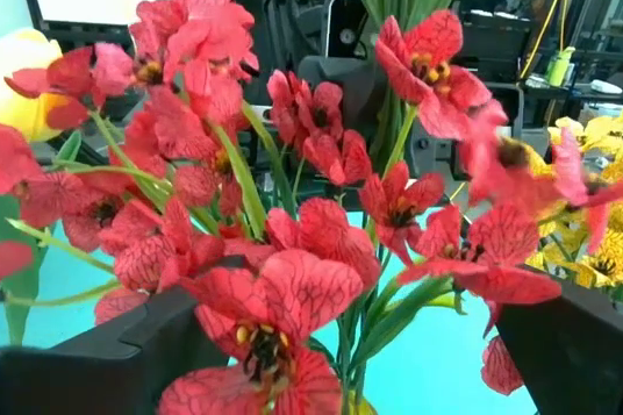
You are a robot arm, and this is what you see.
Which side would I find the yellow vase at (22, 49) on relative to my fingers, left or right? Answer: left
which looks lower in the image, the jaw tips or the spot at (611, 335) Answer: the spot at (611, 335)
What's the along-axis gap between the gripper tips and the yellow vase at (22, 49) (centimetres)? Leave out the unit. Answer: 6.9
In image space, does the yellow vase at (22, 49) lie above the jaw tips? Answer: yes
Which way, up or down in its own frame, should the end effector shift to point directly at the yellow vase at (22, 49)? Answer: up
